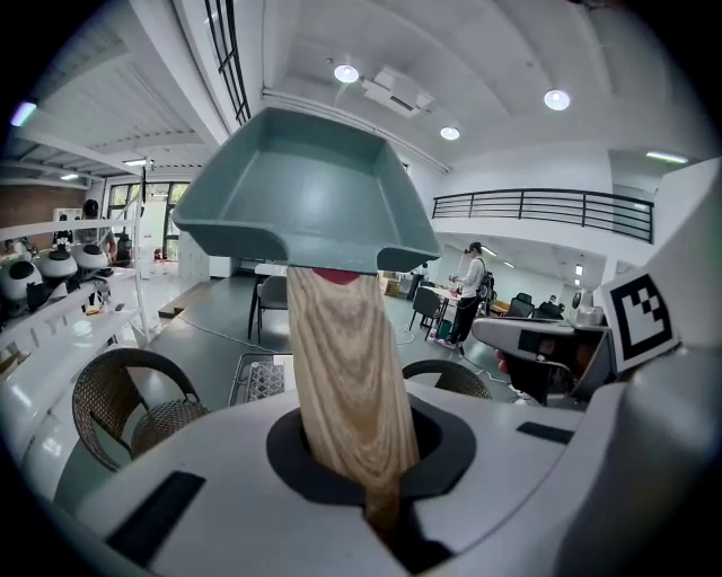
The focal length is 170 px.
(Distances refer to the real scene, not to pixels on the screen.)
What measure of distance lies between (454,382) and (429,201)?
6058 mm

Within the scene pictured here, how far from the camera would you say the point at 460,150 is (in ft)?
13.515

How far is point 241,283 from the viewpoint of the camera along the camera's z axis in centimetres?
332.9

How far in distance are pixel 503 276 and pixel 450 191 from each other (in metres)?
4.268

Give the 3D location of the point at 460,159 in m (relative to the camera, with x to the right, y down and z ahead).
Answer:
(3.236, -4.373, 4.363)

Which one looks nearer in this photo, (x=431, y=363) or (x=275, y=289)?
(x=431, y=363)

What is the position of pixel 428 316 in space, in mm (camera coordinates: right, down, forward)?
(969, 379, 2439)

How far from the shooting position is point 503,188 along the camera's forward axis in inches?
128.02

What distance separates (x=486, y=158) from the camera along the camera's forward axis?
3.584m

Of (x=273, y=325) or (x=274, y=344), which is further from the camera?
(x=273, y=325)

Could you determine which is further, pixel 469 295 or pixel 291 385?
pixel 469 295

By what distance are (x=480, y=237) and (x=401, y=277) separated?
2.650 m

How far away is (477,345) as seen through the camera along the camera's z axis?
2.705m

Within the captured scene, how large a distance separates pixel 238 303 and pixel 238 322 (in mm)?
689

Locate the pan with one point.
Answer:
(305, 186)

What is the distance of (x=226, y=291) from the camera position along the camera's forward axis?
2747 mm

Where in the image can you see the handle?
(344, 384)

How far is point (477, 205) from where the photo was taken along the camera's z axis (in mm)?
3980

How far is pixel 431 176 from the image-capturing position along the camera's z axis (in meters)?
5.100
